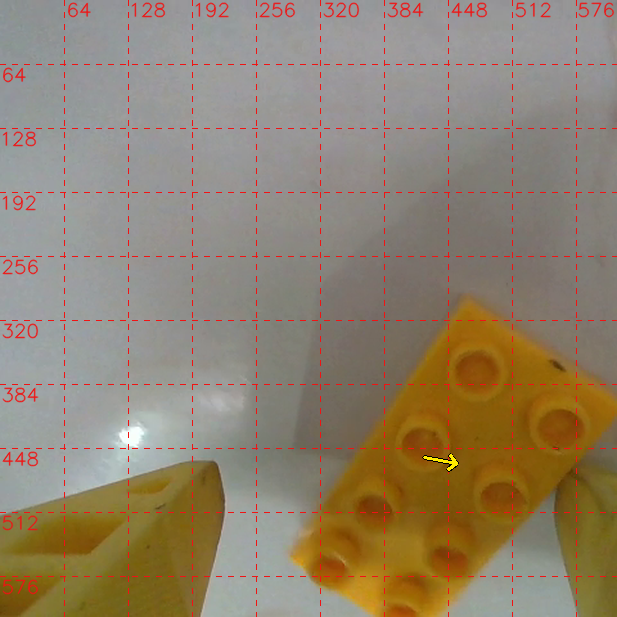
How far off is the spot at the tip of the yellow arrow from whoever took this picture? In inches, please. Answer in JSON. {"result_in": 4}
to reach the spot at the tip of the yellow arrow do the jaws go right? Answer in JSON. {"result": true}
